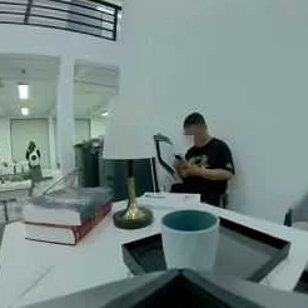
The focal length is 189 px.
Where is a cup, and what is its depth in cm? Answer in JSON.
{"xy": [189, 238], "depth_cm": 21.4}
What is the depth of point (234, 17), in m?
1.33
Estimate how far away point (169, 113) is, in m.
2.03
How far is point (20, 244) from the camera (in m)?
0.40
